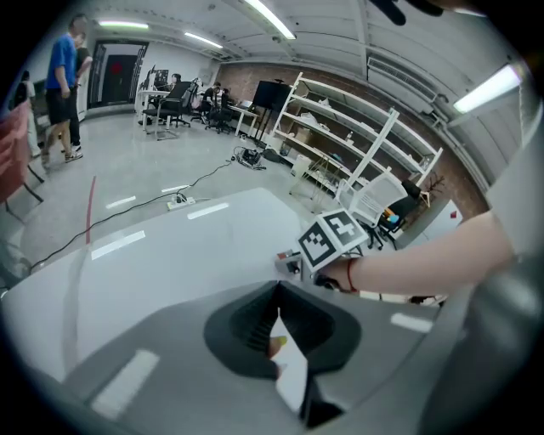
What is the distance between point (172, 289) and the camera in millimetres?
172

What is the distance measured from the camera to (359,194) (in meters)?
1.088

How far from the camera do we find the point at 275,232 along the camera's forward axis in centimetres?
39.3

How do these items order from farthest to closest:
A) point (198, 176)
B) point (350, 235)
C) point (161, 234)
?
point (198, 176) > point (161, 234) > point (350, 235)

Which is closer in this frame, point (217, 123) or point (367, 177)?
point (367, 177)

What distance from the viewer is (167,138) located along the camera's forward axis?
1.521 m

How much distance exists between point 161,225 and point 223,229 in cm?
15.3

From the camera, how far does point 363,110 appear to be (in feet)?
5.922

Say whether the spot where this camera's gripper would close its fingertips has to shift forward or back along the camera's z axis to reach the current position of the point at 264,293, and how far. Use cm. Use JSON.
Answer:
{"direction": "back", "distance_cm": 2.5}

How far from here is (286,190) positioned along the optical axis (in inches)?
67.93

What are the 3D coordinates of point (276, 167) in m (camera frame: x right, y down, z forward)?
(0.007, -0.927, 2.311)

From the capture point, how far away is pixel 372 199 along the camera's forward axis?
110.6cm

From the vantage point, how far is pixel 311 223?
18.7 cm

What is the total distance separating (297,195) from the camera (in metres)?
1.757

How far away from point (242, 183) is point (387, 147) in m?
2.608

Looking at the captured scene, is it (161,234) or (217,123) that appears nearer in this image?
(161,234)

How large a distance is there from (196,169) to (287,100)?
2388 mm

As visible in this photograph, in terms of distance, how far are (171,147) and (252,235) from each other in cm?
200.1

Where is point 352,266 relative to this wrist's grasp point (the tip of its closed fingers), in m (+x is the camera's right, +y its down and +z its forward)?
(0.106, 0.021, 0.060)

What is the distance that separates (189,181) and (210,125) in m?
2.953

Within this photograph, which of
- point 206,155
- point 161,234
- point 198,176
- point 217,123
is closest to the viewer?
point 161,234

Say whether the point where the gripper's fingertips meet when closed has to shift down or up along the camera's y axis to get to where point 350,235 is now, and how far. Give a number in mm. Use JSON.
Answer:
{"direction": "up", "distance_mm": 27}

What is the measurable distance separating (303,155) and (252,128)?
184.7cm

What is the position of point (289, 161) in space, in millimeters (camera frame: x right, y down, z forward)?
(279, -1197, 2592)

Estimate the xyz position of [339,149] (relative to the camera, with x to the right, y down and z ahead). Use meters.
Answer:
(1.343, -1.434, 2.389)

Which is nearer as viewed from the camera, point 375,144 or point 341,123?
point 375,144

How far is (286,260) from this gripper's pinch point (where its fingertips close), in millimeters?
157
